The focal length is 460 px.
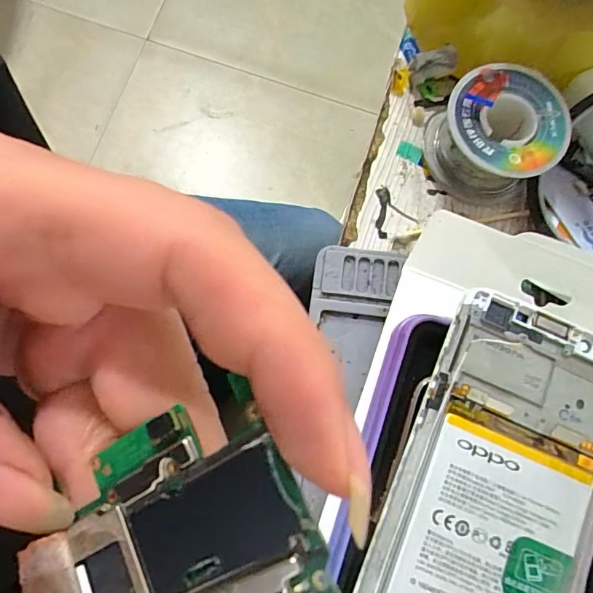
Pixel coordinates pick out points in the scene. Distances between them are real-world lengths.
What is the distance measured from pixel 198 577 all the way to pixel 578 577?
14.6 cm

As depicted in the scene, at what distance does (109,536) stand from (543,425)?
150 millimetres

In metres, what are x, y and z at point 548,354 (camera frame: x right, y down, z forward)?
(0.096, 0.022, 0.177)

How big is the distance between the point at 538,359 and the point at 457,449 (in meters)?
0.048

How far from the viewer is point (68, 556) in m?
0.093

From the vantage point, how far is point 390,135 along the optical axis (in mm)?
233

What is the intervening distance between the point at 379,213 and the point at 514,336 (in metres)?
0.083

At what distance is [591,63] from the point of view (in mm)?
223

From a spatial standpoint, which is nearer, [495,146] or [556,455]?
[556,455]

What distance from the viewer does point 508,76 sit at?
0.211 m

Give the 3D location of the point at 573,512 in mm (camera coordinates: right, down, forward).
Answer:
(97, 76, 162)

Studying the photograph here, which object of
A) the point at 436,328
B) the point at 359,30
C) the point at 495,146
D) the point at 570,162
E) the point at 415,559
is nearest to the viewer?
the point at 415,559

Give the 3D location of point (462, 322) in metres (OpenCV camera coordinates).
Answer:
(0.062, 0.010, 0.174)

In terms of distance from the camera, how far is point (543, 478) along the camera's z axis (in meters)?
0.164

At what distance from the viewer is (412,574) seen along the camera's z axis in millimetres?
154

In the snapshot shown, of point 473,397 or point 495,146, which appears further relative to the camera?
point 495,146

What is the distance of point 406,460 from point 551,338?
0.074 meters

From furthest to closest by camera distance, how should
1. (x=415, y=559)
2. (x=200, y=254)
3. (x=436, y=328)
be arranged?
(x=436, y=328), (x=415, y=559), (x=200, y=254)

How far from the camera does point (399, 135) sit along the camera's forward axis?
233 mm

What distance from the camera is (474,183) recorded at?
22.2cm

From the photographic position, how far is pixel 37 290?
87 mm

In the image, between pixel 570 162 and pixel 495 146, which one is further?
pixel 570 162

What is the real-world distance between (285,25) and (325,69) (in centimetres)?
14.9
